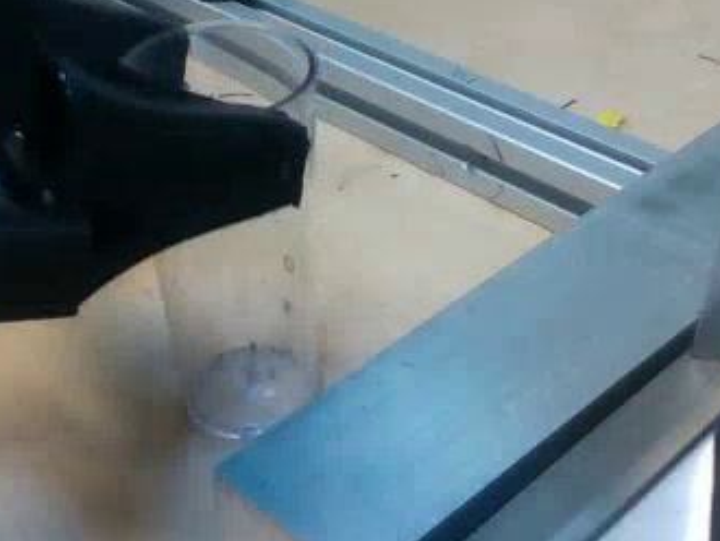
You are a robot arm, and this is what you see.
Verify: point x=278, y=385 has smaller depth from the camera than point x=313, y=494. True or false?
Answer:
False.
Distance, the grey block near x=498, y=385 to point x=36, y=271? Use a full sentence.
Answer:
Measured point to point, the grey block near x=498, y=385 and point x=36, y=271 are 128mm apart.
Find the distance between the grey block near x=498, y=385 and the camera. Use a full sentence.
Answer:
Relative to the camera, the grey block near x=498, y=385 sits at a depth of 331mm.
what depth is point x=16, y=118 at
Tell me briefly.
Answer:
Measured from the camera, point x=16, y=118 is 267mm away.
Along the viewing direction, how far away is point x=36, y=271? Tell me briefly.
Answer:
The camera sees point x=36, y=271 at a depth of 250mm.
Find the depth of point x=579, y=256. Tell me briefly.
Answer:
Point x=579, y=256 is at a depth of 371mm.
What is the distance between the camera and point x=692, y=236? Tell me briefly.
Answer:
The image puts point x=692, y=236 at a depth of 376mm.
